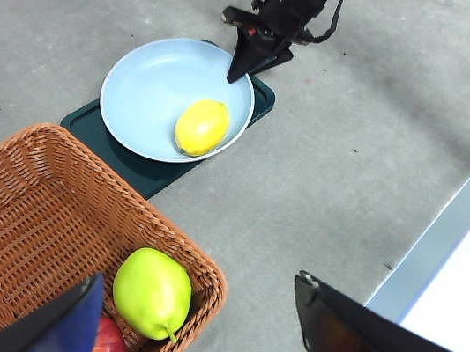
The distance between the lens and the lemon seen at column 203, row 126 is 476 millimeters.
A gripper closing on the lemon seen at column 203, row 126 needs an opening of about 77 millimeters.
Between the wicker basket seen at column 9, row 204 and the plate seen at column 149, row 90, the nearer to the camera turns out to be the wicker basket.
